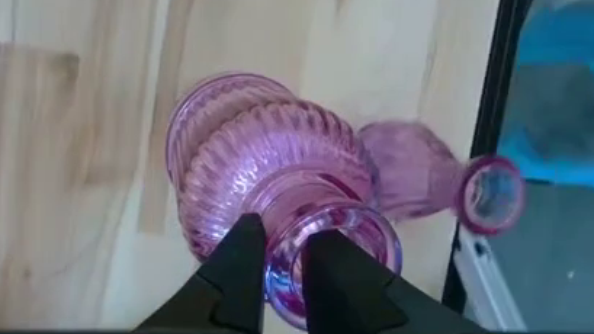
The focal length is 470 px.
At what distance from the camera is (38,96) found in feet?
0.796

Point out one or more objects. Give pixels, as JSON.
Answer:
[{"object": "ribbed pink glass vase", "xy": [270, 174]}]

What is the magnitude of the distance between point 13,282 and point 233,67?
0.584ft

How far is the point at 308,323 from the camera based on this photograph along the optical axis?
9.7 centimetres

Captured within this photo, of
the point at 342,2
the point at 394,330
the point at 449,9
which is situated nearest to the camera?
the point at 394,330

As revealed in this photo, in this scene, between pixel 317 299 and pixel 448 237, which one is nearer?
pixel 317 299

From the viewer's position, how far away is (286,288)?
0.336 feet

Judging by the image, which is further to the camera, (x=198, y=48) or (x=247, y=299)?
(x=198, y=48)

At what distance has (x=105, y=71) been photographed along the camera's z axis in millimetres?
254

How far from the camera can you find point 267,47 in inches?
11.36

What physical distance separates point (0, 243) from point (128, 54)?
128mm

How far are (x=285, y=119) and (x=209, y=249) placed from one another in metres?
0.041

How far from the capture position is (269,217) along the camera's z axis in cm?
11.0

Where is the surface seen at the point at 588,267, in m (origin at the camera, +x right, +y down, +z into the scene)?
(0.886, 0.308, 1.546)

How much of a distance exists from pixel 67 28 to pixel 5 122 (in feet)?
0.203

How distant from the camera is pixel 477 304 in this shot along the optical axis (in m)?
0.341

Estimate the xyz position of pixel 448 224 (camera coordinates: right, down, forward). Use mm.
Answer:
(109, 42, 360)

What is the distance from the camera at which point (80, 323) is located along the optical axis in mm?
269
